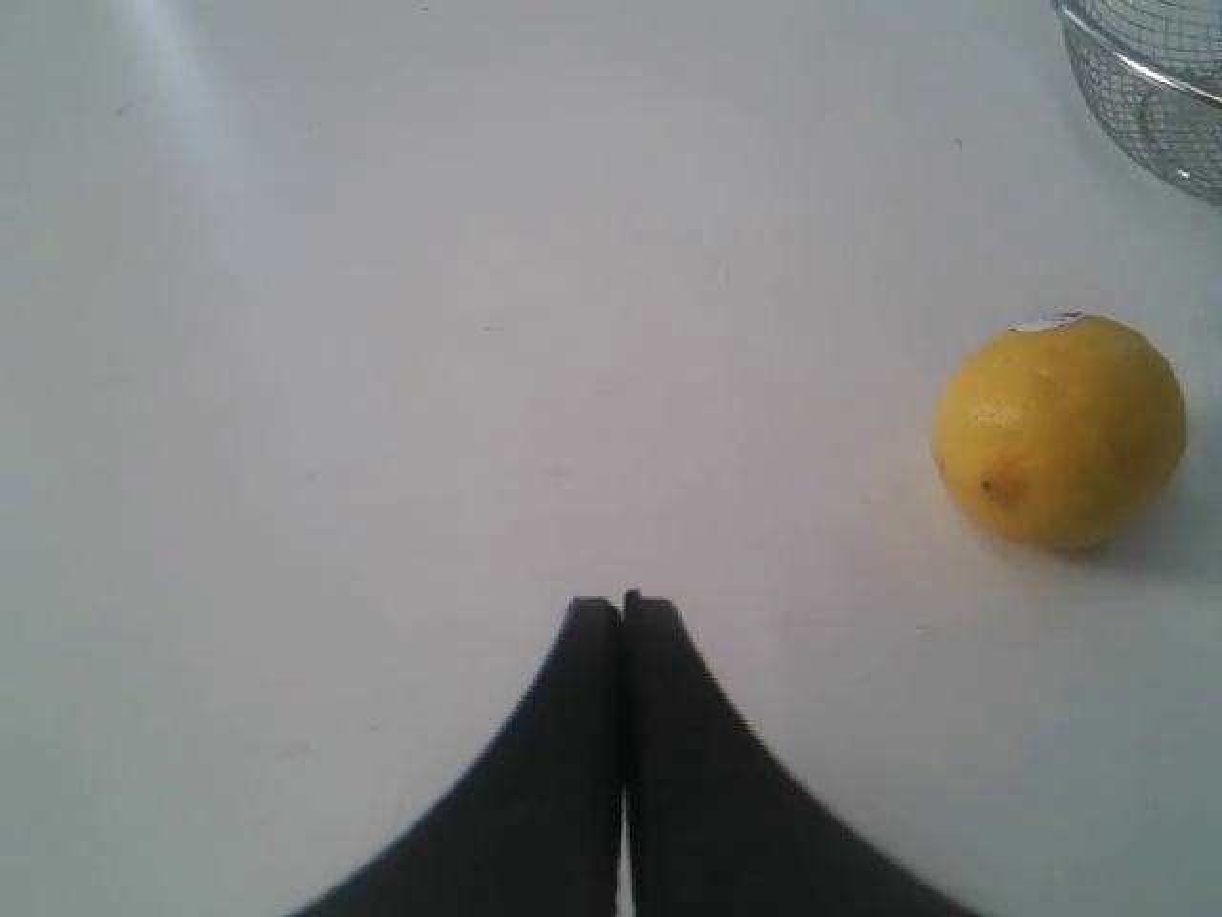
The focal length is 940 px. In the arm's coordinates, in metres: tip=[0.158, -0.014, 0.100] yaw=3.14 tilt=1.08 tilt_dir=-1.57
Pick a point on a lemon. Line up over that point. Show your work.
Lemon: at (1058, 428)
Where the gripper would land: (620, 902)
Offset right in the image ≈ 0.101 m
Offset up in the image ≈ 0.085 m
Image right, in the arm's axes = (cos(yaw), sin(yaw)) = (cos(3.14), sin(3.14)) = (-1.000, 0.002)
Image up, in the arm's axes = (-sin(yaw), cos(yaw)) = (-0.002, -1.000)
Move = offset right × image right + offset up × image up = 0.101 × (-1.000, 0.002) + 0.085 × (-0.002, -1.000) = (-0.101, -0.085) m
New position = tip + move = (0.158, -0.014) + (-0.101, -0.085) = (0.057, -0.099) m
Length of the move = √((-0.101)² + (-0.085)²) = 0.132 m
Lined up before the move (within 0.02 m)? 0.132 ≥ 0.02, so no
